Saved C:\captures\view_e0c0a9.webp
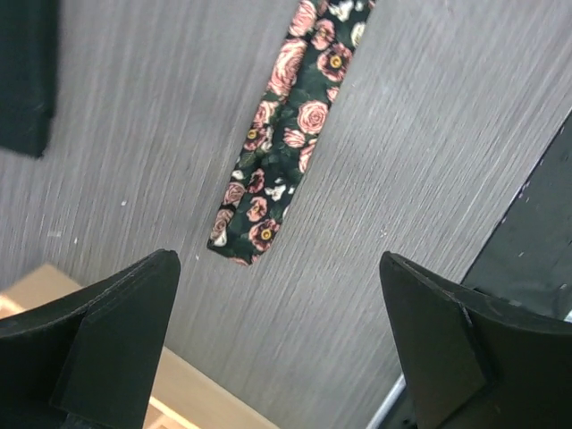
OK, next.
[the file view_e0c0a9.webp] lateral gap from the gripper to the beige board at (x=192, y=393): left: 0.080 meters
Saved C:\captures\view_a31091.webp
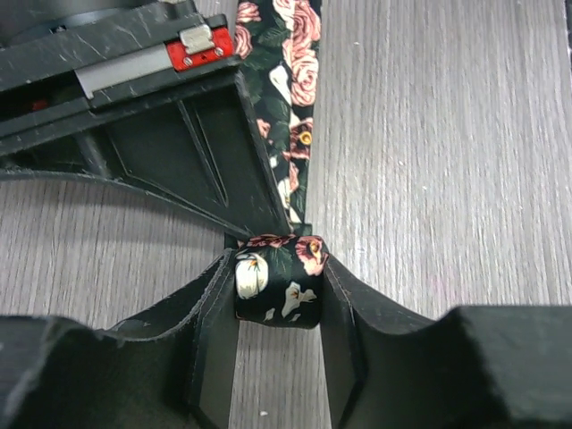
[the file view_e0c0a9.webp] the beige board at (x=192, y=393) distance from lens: 0.307 meters
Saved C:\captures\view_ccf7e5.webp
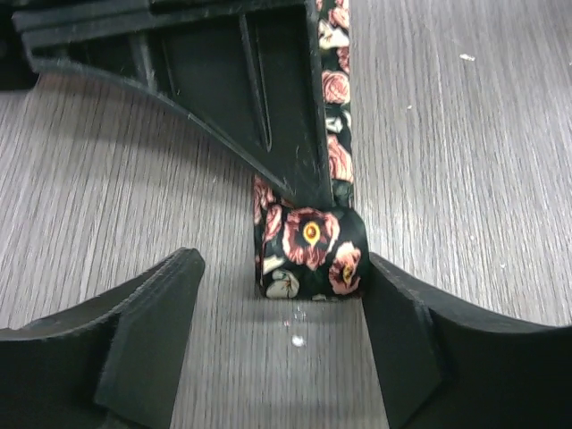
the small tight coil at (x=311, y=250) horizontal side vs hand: right
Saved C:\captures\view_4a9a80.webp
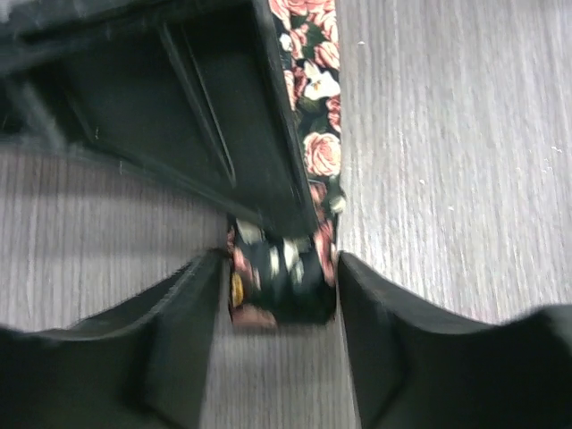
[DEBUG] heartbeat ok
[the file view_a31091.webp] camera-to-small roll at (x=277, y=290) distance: 0.127 meters
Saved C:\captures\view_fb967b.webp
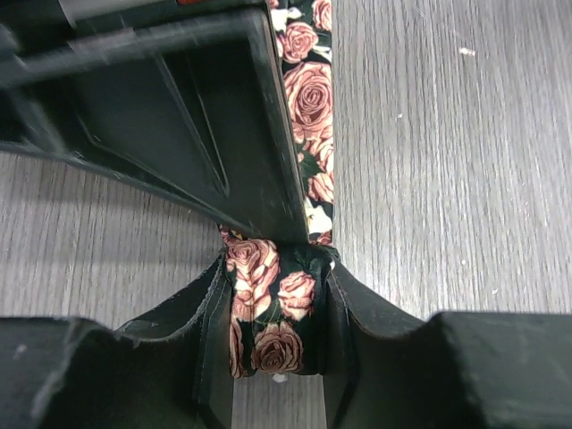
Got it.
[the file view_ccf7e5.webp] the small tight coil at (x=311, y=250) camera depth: 0.127 meters
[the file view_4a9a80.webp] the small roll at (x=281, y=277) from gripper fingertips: 0.027 meters
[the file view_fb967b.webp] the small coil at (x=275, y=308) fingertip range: 0.045 meters
